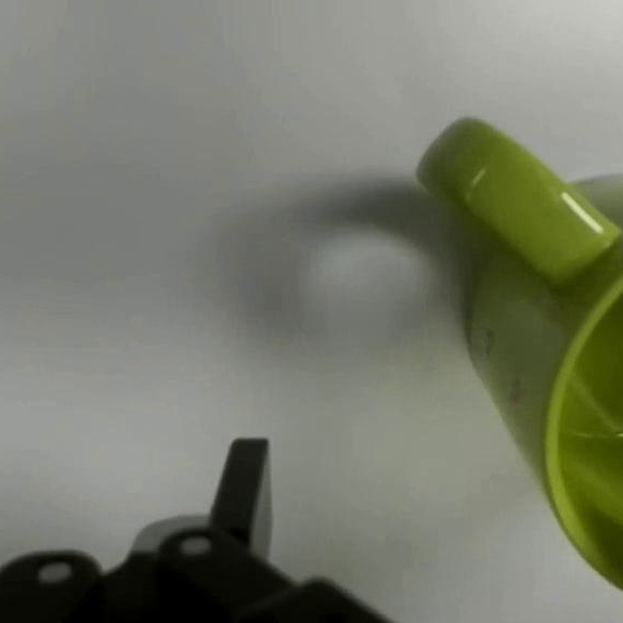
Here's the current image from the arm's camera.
**Please work out how wide the handle seen at (518,199) is. Report lengths in mm.**
It's about 17 mm across.

**Give an estimate of the overall length of the handle seen at (518,199). Report lengths in mm.**
It measures roughly 45 mm.

